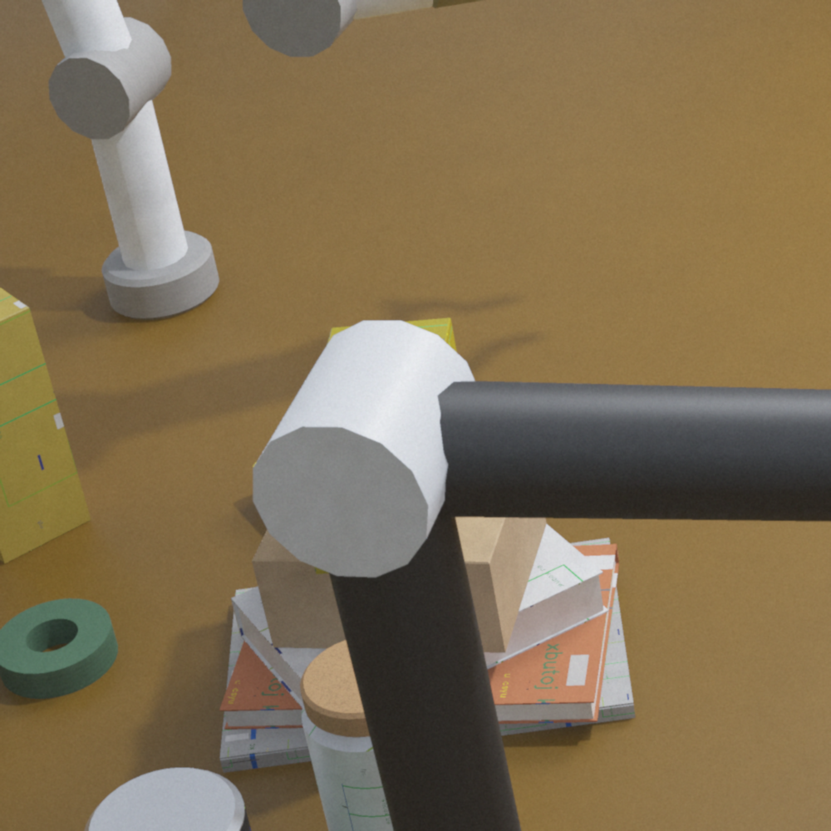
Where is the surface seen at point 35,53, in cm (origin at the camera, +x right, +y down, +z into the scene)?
(-37.3, -35.5, 220.1)

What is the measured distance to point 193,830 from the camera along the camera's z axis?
1143 millimetres

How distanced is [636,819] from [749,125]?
80.9 centimetres

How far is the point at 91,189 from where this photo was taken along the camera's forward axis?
6.265ft

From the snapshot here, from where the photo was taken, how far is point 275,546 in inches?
47.58

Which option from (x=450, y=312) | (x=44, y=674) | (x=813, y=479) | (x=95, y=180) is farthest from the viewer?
(x=95, y=180)

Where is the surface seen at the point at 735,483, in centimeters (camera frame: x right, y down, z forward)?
(10.1, 2.1, 71.0)

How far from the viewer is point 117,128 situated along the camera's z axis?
1608mm

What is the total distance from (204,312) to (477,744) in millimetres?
974

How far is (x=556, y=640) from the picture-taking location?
4.080ft

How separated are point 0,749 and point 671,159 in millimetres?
772

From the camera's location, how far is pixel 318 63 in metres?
2.062

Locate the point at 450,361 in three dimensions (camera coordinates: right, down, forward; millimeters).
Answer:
(11, -17, 711)

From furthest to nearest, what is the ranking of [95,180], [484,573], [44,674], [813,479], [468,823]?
[95,180] → [44,674] → [484,573] → [468,823] → [813,479]

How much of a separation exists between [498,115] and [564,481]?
1233mm

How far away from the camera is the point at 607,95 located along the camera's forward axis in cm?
189.8

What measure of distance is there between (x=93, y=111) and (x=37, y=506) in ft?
1.058

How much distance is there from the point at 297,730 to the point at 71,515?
0.294 meters

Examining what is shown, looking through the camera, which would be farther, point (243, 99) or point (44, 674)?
point (243, 99)

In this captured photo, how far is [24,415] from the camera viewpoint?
1.411 metres

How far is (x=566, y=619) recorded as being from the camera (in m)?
1.247

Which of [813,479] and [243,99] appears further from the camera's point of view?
[243,99]
